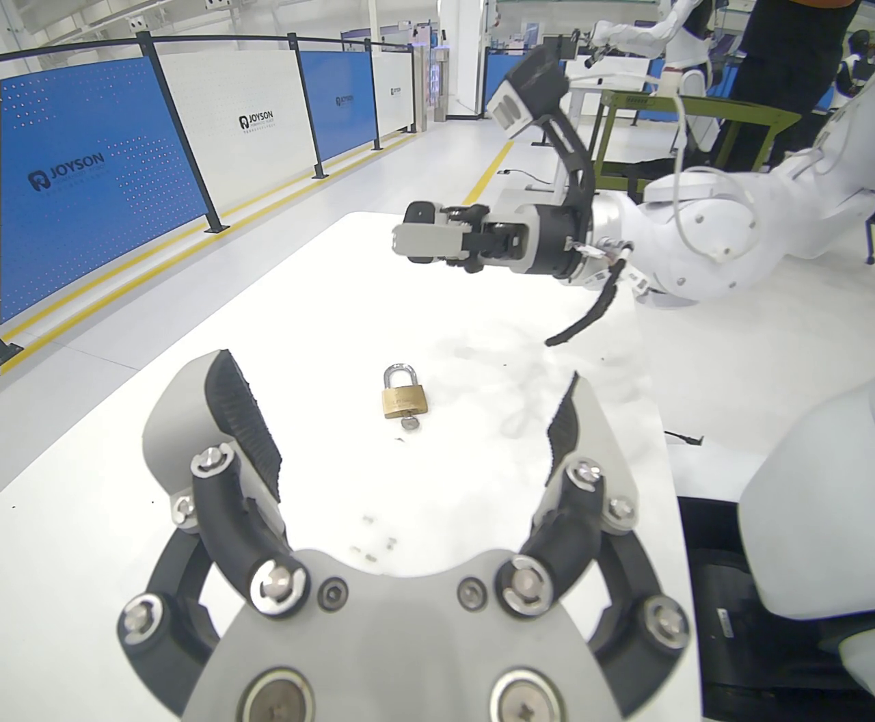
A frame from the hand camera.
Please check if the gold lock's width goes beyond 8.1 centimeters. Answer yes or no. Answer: no
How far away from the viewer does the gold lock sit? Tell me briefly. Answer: Roughly 33.5 centimeters.
